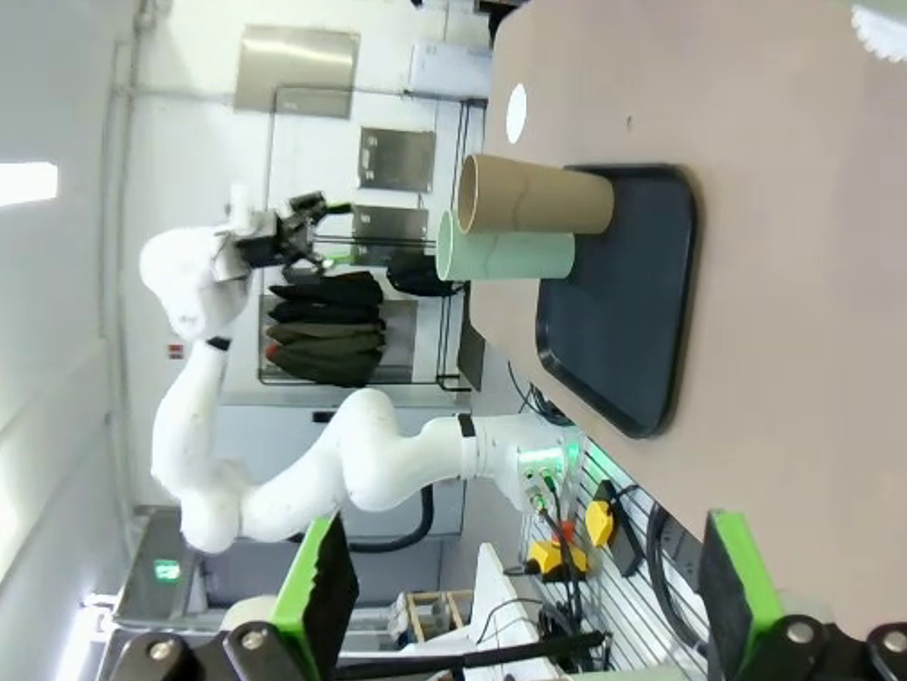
**Estimate the brown cup located at [503, 193]'s real width, not how big it looks in the image. Give it in cm. Reply in plain English.**
It measures about 6.7 centimetres.

**How long is the brown cup located at [503, 193] in reality in cm? Reply in plain English.**
I'd say 16.9 centimetres.

**Report the depth value at the brown cup located at [503, 193]. Give it in cm. Reply in plain English.**
Around 63.6 centimetres.

